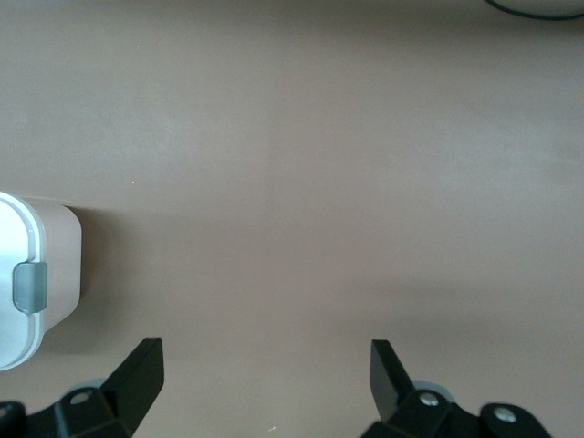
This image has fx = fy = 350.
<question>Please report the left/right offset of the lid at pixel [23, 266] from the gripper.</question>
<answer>33.0 centimeters to the left</answer>
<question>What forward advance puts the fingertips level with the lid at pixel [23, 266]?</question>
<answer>28.0 centimeters</answer>
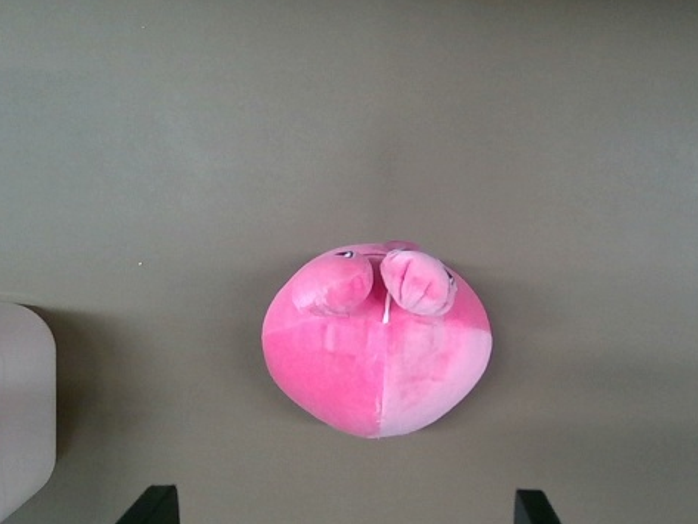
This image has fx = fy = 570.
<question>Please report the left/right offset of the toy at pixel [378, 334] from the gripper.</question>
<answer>0.5 centimeters to the right</answer>
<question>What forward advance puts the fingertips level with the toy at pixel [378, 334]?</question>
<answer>24.7 centimeters</answer>
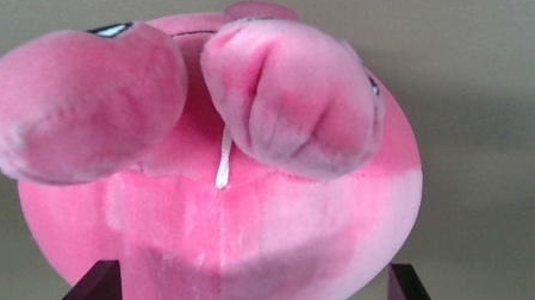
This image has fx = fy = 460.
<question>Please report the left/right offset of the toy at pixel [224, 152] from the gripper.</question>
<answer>1.0 centimeters to the left</answer>
